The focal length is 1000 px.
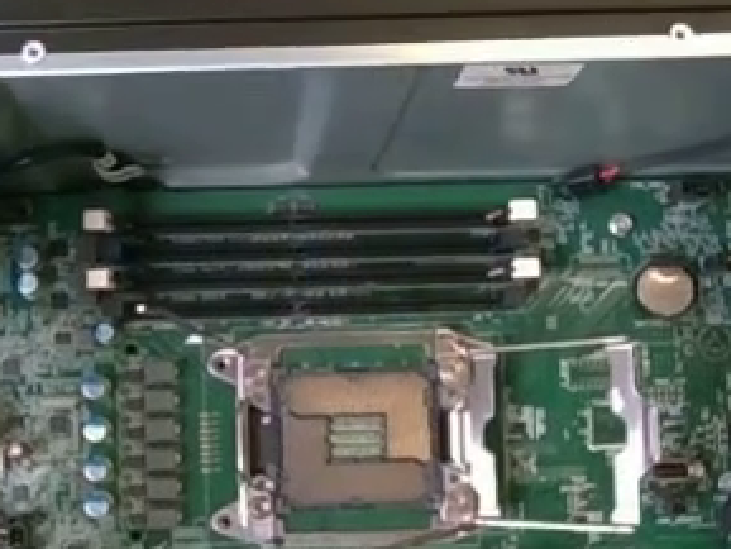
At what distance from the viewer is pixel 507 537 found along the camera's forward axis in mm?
356

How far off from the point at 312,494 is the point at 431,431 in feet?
0.16

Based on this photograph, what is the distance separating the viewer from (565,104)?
0.29 metres

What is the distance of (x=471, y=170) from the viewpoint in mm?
363

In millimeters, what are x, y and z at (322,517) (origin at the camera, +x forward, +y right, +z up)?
(350, -15, -87)

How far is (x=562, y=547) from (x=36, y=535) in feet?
0.62

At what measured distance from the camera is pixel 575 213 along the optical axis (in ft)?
1.24

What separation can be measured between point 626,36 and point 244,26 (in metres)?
0.08

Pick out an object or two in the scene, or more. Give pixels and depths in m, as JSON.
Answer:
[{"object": "silver processor socket", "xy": [355, 441], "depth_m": 0.355}, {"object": "case wall", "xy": [317, 130], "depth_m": 0.305}]

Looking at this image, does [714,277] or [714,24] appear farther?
[714,277]

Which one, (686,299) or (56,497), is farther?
(686,299)

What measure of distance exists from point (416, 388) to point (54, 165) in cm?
14.7

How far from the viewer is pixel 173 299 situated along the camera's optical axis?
355mm

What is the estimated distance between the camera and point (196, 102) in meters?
0.28

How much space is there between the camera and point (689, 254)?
14.90 inches

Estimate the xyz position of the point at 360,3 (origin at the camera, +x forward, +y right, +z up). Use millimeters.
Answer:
(218, -2, 57)

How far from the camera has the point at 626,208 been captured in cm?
37.8

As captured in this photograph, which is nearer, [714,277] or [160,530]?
[160,530]
